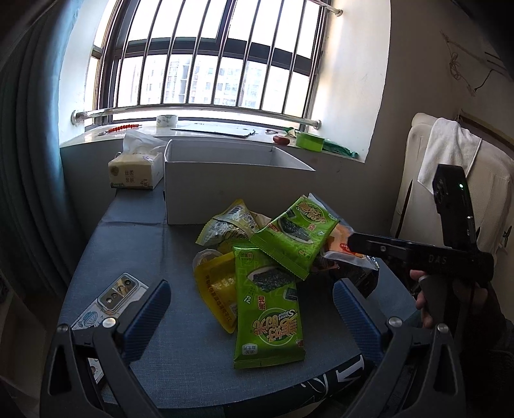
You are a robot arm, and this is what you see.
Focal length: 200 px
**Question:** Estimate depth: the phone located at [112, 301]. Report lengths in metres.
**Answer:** 0.179 m

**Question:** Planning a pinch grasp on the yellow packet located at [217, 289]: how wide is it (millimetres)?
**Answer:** 40 mm

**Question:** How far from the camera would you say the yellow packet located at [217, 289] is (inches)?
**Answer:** 8.2 in

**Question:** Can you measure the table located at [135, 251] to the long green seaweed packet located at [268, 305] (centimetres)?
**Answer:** 22.0 cm

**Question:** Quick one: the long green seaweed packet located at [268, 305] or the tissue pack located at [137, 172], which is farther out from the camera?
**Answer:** the tissue pack

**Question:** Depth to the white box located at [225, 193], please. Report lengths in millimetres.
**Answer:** 344 mm

